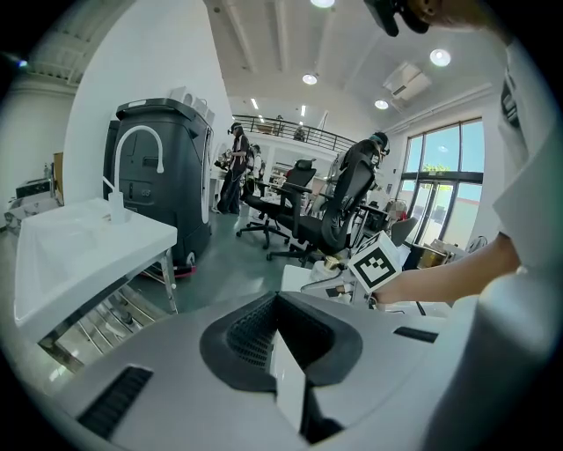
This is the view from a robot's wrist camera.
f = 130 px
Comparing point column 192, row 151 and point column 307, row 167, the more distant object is point column 307, row 167.
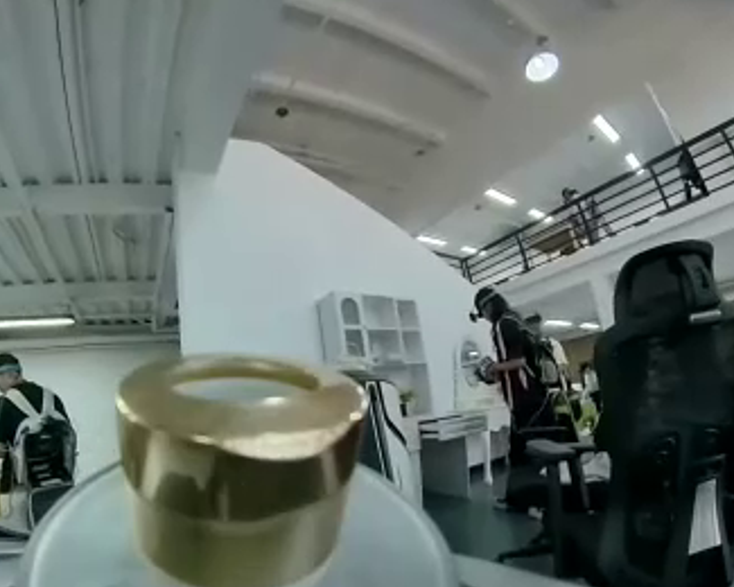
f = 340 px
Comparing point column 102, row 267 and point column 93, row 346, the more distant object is point column 93, row 346.
